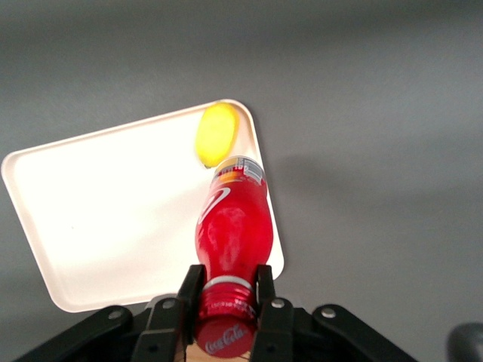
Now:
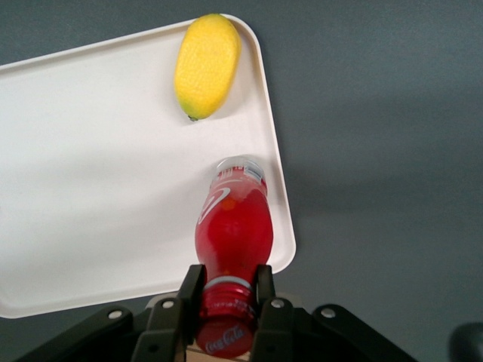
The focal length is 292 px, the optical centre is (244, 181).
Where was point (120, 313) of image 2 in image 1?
on the gripper
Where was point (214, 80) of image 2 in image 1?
[221, 143]
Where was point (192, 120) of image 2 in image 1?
[206, 168]
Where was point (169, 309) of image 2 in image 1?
on the gripper
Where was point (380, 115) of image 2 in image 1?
[341, 162]
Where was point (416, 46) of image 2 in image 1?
[362, 115]
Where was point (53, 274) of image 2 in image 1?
[104, 279]
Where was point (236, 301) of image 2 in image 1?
moved
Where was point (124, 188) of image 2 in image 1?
[159, 215]
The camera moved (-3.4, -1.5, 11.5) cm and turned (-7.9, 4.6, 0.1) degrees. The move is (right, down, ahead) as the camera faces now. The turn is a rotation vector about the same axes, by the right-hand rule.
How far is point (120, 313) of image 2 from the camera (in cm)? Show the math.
Match in image 1: it moves with the camera, so can't triangulate
Estimated depth ≈ 10.3 cm
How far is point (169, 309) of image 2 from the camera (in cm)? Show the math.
Match in image 1: it moves with the camera, so can't triangulate
Estimated depth ≈ 10.5 cm
